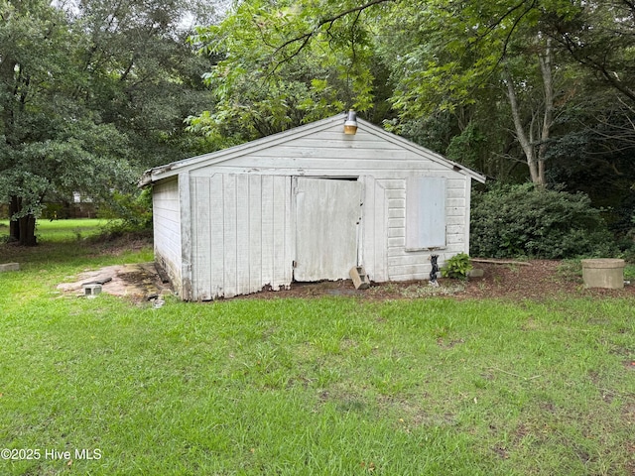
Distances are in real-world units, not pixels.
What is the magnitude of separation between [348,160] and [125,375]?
174 inches

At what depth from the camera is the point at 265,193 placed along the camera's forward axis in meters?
5.95

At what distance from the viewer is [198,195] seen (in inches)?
219

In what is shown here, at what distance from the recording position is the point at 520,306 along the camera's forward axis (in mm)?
5305

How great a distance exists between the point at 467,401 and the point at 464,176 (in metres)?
5.13

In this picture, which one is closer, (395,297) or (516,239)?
(395,297)

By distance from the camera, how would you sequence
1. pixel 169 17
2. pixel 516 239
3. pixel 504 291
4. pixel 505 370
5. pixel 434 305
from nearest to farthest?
pixel 505 370 < pixel 434 305 < pixel 504 291 < pixel 516 239 < pixel 169 17

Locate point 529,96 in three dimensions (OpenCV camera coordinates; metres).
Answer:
(6.84, -4.56, 13.04)

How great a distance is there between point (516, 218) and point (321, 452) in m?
8.88

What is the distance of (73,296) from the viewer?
592 cm

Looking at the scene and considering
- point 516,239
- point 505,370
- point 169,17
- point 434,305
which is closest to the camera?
point 505,370

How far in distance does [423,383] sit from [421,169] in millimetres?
4475

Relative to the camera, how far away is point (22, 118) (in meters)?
8.52

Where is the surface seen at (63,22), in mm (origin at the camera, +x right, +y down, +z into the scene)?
(-5904, -5026, 9406)

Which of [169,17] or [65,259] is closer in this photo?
[65,259]

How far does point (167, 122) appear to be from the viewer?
1139cm

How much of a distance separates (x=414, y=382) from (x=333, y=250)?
11.3 feet

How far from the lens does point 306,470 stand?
214 centimetres

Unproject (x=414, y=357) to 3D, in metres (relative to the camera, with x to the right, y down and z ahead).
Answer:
(0.87, 1.08, 3.63)

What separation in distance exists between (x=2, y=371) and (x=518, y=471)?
151 inches

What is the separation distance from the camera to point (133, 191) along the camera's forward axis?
378 inches

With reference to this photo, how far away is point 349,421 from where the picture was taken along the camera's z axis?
2.58m
